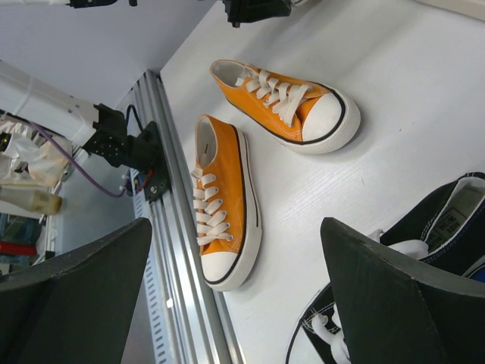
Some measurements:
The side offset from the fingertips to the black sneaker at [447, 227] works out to one hundred seventy-nine millimetres to the right.
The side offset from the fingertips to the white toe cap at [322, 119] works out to ninety-five millimetres to the right.
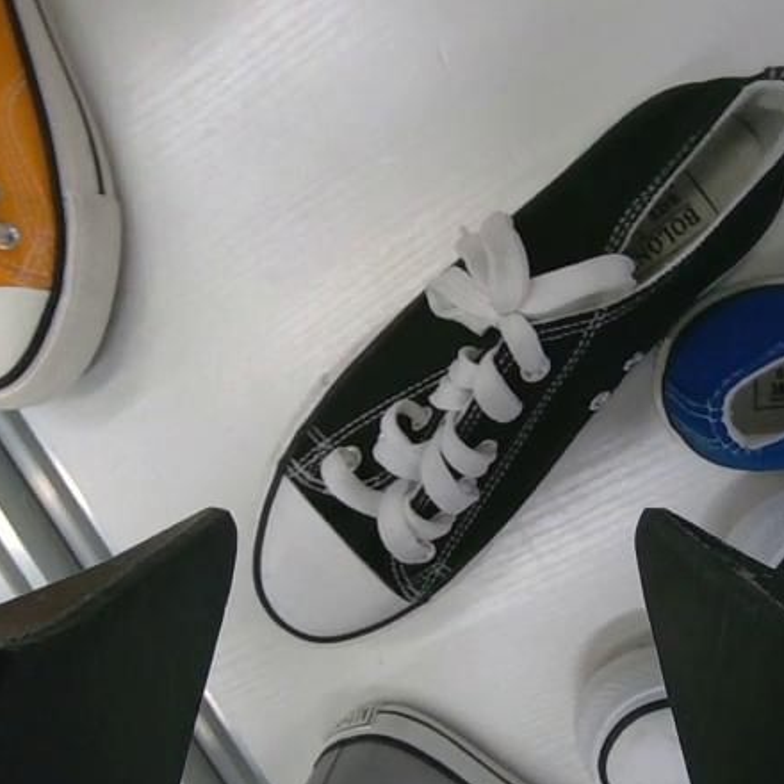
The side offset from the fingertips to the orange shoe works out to one hundred sixty-one millimetres to the left.
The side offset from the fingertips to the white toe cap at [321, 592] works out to forty-four millimetres to the left.
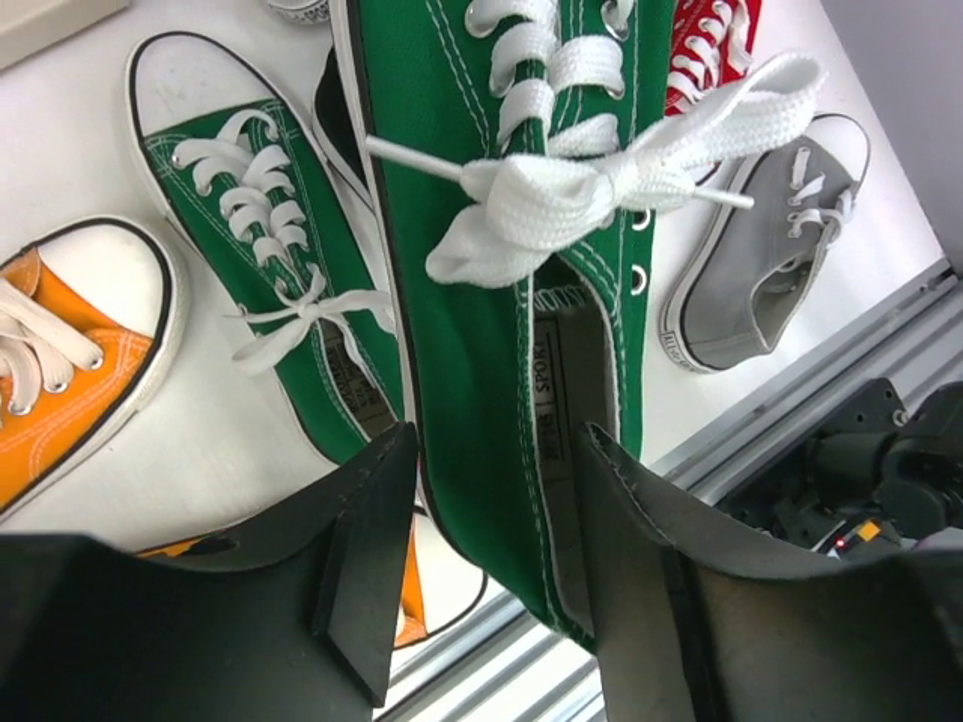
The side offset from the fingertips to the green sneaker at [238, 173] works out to one hundred twenty-eight millimetres to the left.
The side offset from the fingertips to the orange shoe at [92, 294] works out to one hundred eighty-seven millimetres to the left.
